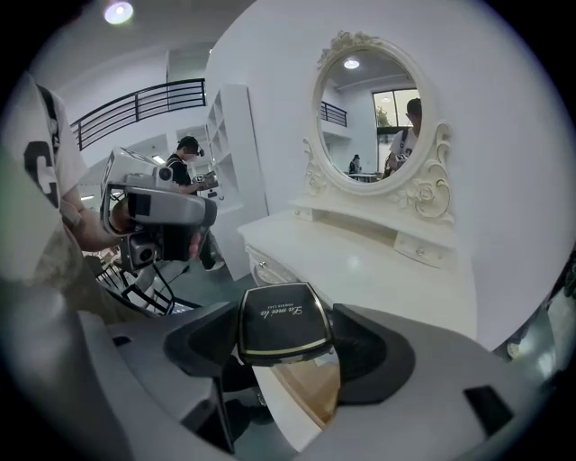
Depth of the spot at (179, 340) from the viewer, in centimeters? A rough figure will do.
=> about 4 centimeters
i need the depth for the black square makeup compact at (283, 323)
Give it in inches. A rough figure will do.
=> about 3 inches
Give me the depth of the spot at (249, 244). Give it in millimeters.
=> about 593 millimeters
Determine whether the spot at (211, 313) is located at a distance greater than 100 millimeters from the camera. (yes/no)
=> no
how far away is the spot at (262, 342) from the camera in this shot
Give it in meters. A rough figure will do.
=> about 0.07 meters
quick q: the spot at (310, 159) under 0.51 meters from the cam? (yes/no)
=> no
